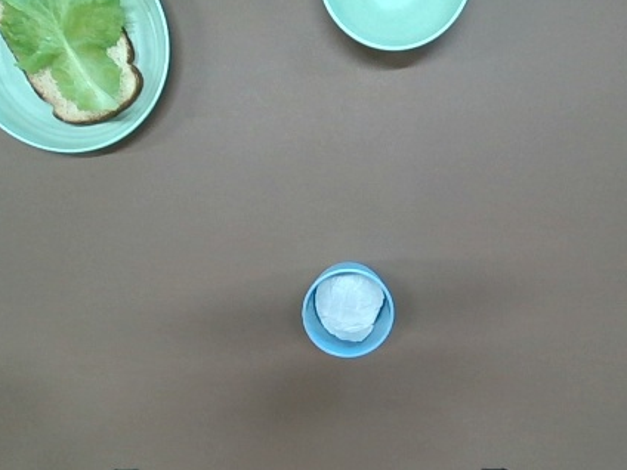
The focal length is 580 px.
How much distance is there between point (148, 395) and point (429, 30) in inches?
18.21

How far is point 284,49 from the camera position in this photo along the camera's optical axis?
0.563 metres

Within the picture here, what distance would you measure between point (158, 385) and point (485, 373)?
347 millimetres

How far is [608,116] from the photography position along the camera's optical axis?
55.2 centimetres

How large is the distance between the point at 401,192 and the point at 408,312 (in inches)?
4.87

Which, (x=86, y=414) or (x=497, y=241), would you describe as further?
(x=86, y=414)

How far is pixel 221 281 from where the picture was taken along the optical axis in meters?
0.593

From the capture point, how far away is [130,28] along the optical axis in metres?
0.564

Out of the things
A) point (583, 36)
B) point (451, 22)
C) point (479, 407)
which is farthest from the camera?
point (479, 407)

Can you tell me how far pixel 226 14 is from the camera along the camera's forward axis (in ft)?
1.845

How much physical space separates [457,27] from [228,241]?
0.306 metres

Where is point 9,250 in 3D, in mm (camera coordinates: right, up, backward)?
(-309, -17, -601)

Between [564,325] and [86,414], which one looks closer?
[564,325]

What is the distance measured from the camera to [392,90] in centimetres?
56.2

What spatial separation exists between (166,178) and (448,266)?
11.72 inches

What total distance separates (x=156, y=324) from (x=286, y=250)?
157 millimetres

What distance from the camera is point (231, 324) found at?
59.8 cm

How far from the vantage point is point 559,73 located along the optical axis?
550mm

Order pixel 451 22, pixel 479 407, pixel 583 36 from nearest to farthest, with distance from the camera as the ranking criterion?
pixel 451 22 → pixel 583 36 → pixel 479 407

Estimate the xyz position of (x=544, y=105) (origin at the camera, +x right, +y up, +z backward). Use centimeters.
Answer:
(22.7, 12.7, -55.4)

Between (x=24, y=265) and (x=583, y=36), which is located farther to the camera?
(x=24, y=265)

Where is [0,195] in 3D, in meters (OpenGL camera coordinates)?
(-0.313, 0.039, -0.595)

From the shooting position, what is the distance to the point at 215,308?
59.7cm
